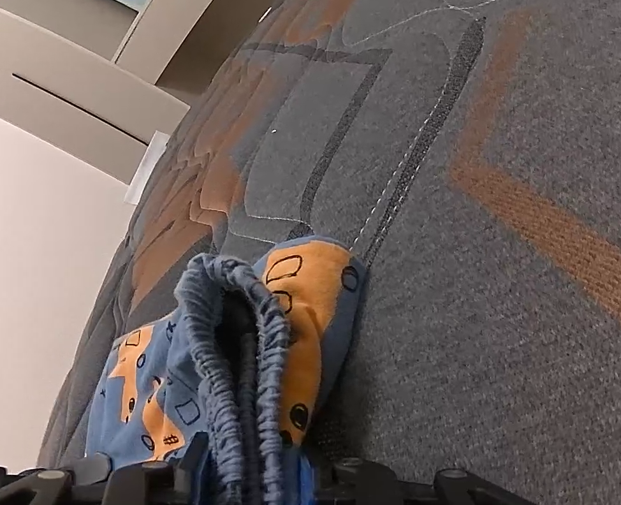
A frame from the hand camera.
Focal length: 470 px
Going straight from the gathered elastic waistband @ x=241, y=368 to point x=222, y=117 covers 636 mm.
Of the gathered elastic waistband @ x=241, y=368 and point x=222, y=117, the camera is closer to the gathered elastic waistband @ x=241, y=368.
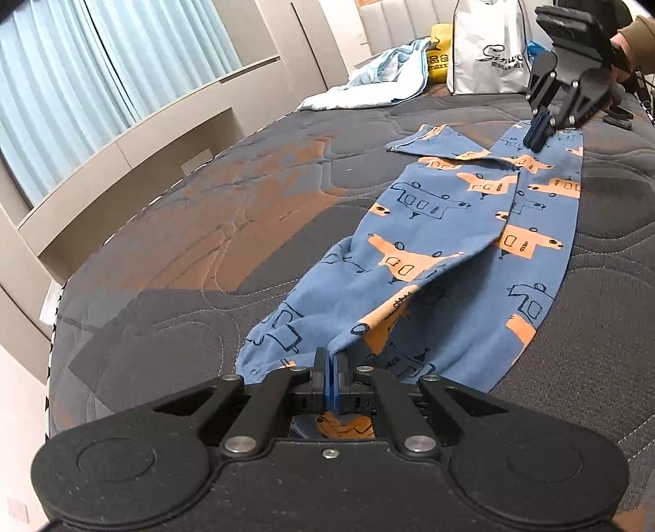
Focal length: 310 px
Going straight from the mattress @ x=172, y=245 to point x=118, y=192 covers 1427 mm.
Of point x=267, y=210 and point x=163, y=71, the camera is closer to point x=267, y=210.
